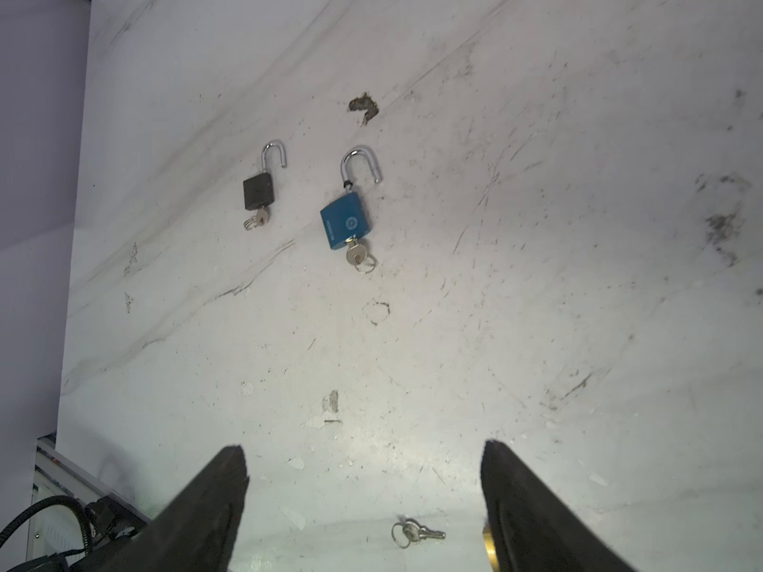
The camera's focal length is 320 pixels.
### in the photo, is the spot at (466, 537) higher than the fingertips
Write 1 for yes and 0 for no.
0.

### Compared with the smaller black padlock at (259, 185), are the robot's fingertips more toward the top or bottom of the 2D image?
The robot's fingertips are closer to the bottom edge than the smaller black padlock at (259, 185).

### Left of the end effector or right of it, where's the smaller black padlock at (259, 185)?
Easy: left.

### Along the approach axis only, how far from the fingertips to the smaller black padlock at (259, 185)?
269mm forward.

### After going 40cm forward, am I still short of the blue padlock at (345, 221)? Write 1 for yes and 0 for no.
0

